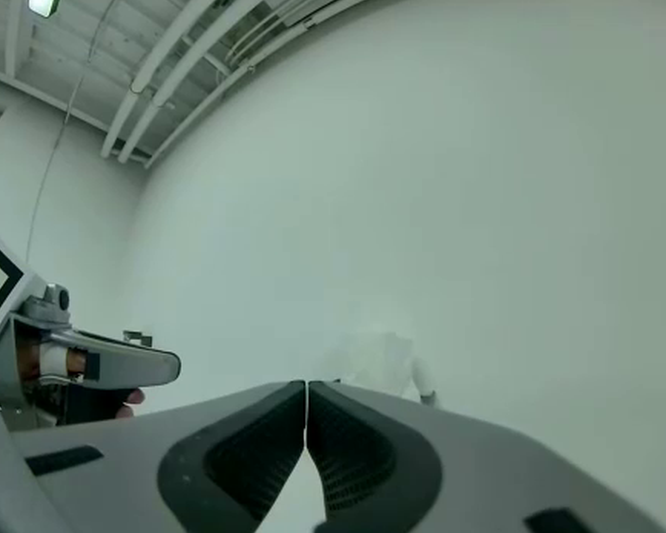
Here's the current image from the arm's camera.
Query: So how far away from us is the spot at pixel (296, 240) in this picture? In inches, please.
Result: approximately 22.1in
Query: What distance separates the spot at pixel (422, 334) from the camera? In inches, please.
Result: approximately 14.7in
Query: What is the depth value of the spot at pixel (224, 57)? In inches, please.
Result: approximately 38.3in
Query: For this image, determine the depth of the spot at pixel (158, 183). In inches, please.
Result: approximately 54.7in
Query: How far off is the spot at pixel (467, 96) from whoever took this picture? In inches, please.
Result: approximately 17.1in
Query: ok so the spot at pixel (192, 232) and the spot at pixel (441, 174), which one is further away from the camera in this shot
Result: the spot at pixel (192, 232)
